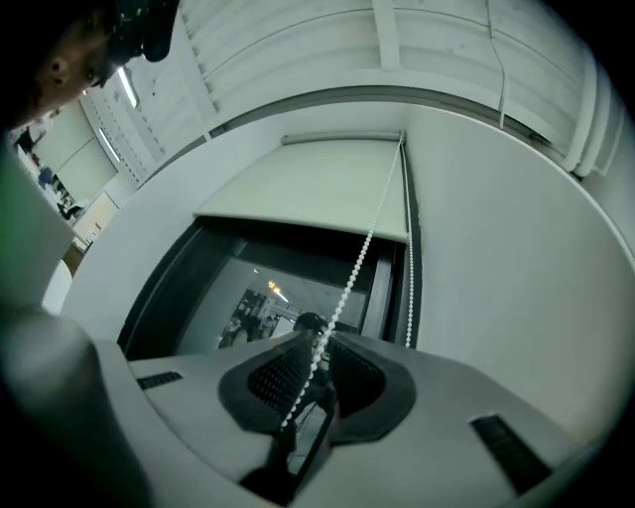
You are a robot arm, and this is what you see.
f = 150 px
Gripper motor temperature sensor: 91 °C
Operator: Out of the blind near (x=318, y=183) and the surface at (x=310, y=140), which one is the farther away?
Robot: The surface at (x=310, y=140).
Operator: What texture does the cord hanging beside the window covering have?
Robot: A beaded texture
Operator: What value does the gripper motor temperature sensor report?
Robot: 91 °C
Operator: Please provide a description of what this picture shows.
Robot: A fisheye view shows a dark-framed window with a partly lowered pale blind and a beaded chain hanging in front of it, with black gripper parts at the bottom and a white ceiling above.
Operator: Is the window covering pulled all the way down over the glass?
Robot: No, only partly.
